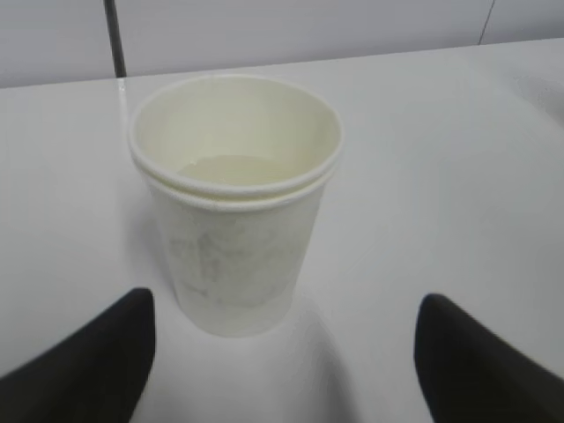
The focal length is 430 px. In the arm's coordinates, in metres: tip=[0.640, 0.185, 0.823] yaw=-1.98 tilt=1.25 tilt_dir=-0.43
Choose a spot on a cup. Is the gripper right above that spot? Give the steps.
Cup: pixel (236, 212)
Where the gripper would land: (278, 401)
Offset right in the picture ≈ -0.016 m
Offset up in the picture ≈ 0.015 m
Picture right, in the arm's axes = (cos(yaw), sin(yaw)) = (cos(-1.98), sin(-1.98)) = (-0.398, -0.917)
Picture up, in the arm's axes = (-sin(yaw), cos(yaw)) = (0.917, -0.398)
Move = offset right * picture right + offset up * picture up = -0.016 * (-0.398, -0.917) + 0.015 * (0.917, -0.398) = (0.020, 0.009) m
New position = tip + move = (0.640, 0.185) + (0.020, 0.009) = (0.660, 0.194) m
Distance to move = sqrt(0.020^2 + 0.009^2) = 0.022 m
Lined up (within 0.02 m)? 0.022 >= 0.02, so no
